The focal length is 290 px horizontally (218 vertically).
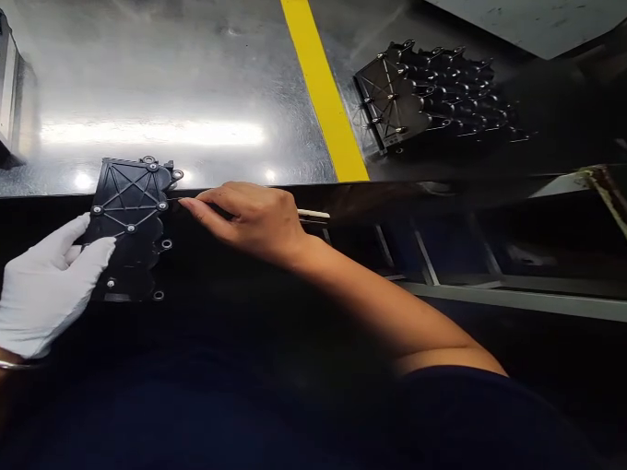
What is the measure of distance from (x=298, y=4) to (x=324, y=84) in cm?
19.9

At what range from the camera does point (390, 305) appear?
321 mm

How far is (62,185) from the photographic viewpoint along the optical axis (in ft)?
0.73

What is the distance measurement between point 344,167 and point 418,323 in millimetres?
241

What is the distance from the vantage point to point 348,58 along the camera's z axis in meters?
0.47

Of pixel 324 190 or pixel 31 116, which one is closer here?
pixel 31 116

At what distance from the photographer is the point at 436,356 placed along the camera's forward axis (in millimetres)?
328

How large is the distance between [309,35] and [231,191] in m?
0.42

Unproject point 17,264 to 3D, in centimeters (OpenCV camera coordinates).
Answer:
(-20.8, 3.5, 16.0)

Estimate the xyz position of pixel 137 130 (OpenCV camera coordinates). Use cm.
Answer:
(-18.7, -15.3, 26.6)

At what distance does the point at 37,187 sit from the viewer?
0.21 metres

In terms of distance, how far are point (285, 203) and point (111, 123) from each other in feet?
0.74

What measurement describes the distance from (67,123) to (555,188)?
818 mm

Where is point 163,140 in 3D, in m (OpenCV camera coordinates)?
(-0.161, -0.140, 0.282)

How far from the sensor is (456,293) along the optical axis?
87.1 cm

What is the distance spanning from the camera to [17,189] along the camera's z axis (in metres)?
0.20

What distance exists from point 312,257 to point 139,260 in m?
0.15

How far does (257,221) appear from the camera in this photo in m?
0.24

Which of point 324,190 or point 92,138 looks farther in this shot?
point 324,190

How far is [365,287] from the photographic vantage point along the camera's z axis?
1.024ft
